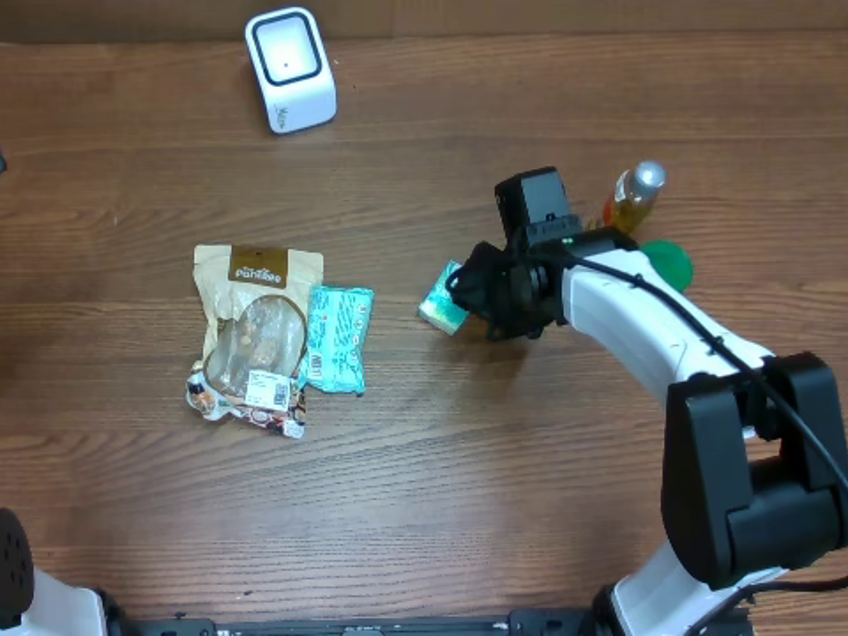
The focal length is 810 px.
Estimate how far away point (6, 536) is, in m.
0.472
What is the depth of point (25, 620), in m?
0.525
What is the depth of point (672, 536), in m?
0.514
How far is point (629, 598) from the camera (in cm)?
65.7
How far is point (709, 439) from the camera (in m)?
0.457
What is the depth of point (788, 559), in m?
0.471
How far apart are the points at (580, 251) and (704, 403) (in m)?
0.212
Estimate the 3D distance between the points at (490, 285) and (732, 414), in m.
0.372
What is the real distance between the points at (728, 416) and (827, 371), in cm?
6.5
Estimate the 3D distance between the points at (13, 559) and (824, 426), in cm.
47.6
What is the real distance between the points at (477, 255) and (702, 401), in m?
0.391
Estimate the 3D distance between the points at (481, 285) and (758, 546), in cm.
40.9
